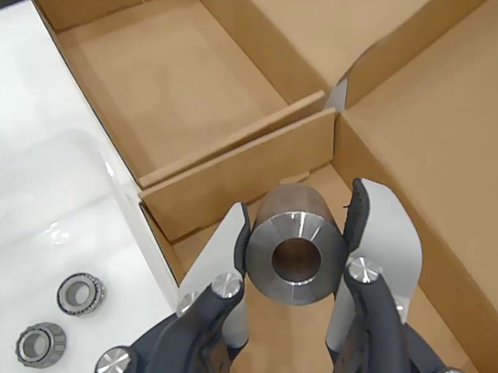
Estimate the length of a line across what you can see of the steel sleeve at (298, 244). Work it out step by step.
True size ≈ 4.6 cm
Edges: (281, 302), (315, 190)
Apparent size = √((315 − 281)² + (302 − 190)²) = 117 px
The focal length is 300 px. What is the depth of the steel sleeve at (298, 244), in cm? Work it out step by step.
Depth = focal length × true size / apparent size = 300 × 4.6 / 117 = 11.8 cm
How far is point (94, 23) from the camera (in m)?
0.39
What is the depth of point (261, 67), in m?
0.39
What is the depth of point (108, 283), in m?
0.28
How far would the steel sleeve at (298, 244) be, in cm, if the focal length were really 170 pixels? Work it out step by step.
Depth = focal length × true size / apparent size = 170 × 4.6 / 117 = 6.7 cm
